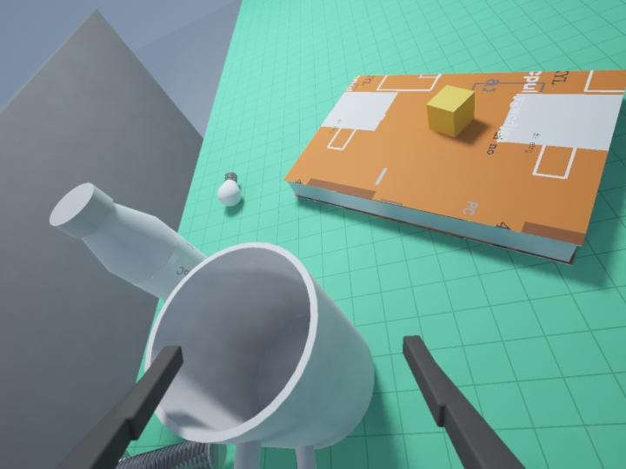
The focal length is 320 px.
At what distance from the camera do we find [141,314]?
2.315 feet

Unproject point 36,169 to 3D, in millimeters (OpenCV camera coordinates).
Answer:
(-491, -115, 571)

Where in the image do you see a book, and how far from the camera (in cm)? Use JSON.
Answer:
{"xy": [476, 174], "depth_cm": 23.1}

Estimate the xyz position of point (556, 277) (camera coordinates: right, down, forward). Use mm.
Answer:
(150, 27, 198)

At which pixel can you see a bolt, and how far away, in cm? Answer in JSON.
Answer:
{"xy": [177, 457], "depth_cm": 19.7}

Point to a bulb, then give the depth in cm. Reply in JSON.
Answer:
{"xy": [229, 190], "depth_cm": 33.5}

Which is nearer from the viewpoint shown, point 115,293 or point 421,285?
point 421,285

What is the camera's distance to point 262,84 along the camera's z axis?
1.593ft

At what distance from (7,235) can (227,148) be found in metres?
0.395

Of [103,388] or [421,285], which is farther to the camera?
[103,388]

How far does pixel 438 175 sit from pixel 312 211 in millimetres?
116

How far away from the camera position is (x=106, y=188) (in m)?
0.697

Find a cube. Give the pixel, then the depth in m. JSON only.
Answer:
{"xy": [451, 110], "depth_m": 0.240}

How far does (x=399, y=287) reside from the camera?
0.760ft

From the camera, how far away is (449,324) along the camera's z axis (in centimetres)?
20.6

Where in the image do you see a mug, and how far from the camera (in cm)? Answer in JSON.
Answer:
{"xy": [256, 354], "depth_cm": 23.2}

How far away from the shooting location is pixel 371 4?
49.4 centimetres

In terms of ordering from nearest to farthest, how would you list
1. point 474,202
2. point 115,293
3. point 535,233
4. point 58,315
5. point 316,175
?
point 535,233 < point 474,202 < point 316,175 < point 58,315 < point 115,293

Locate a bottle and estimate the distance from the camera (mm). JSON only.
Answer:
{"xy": [127, 240], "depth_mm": 192}

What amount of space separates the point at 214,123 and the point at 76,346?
0.459 meters

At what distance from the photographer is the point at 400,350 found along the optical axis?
20.9cm

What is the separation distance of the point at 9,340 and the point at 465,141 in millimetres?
657

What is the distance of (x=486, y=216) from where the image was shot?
21.0 cm
